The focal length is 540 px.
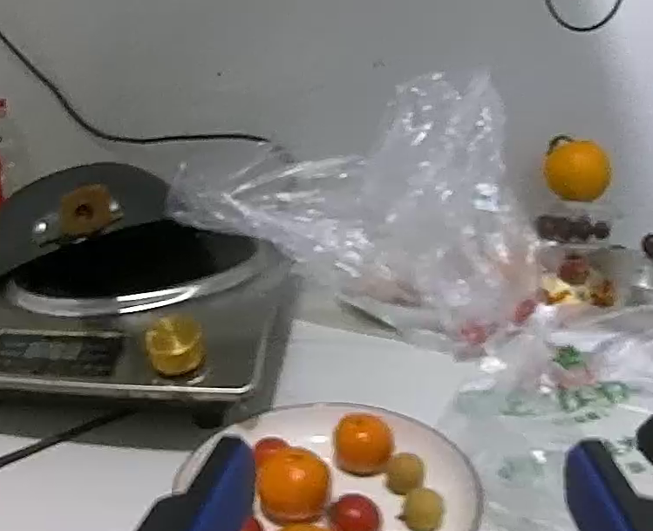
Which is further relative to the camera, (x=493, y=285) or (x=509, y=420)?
(x=493, y=285)

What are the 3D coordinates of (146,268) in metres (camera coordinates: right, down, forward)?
(-0.162, 0.001, 0.463)

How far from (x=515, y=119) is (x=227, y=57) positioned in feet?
1.45

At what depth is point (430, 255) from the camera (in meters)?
0.51

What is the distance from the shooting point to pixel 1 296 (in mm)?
448

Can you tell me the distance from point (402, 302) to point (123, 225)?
29.6 centimetres

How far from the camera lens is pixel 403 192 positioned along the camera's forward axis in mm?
483

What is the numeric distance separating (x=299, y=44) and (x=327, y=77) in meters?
0.06

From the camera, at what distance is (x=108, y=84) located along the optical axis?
28.79 inches

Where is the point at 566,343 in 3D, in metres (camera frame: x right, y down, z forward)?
(0.206, 0.066, 0.425)

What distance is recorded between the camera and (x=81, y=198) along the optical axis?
0.29 metres

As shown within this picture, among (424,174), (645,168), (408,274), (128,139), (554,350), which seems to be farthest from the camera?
(645,168)

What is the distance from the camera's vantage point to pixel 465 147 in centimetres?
51.1

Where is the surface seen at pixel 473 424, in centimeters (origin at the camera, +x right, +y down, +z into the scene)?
(10.9, 11.9, 37.7)

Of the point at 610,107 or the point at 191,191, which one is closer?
the point at 191,191

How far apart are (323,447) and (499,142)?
1.216 ft

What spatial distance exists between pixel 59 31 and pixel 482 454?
81.0 centimetres

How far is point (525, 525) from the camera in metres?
0.27

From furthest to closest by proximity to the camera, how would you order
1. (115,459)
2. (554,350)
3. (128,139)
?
1. (128,139)
2. (554,350)
3. (115,459)

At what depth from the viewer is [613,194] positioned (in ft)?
2.65

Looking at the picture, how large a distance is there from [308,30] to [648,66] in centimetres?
56.5

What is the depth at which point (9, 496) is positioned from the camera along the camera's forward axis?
0.30m

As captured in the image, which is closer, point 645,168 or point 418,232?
point 418,232
